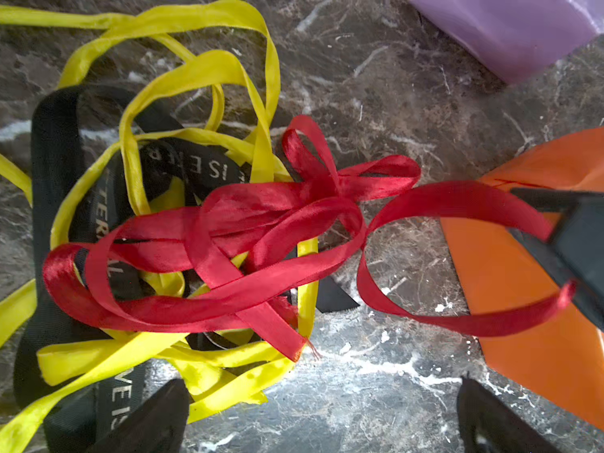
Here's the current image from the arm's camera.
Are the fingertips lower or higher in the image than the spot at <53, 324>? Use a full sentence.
In the image, the fingertips appear lower than the spot at <53, 324>.
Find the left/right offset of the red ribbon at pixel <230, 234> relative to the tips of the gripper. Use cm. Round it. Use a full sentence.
For the fingers to line up with the red ribbon at pixel <230, 234>, the hand should shift 6 cm to the left.
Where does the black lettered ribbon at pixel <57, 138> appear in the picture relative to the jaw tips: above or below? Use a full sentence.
In the picture, the black lettered ribbon at pixel <57, 138> is above the jaw tips.
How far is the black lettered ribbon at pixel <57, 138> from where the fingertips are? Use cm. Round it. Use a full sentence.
The separation between the fingertips and the black lettered ribbon at pixel <57, 138> measures 19 cm.
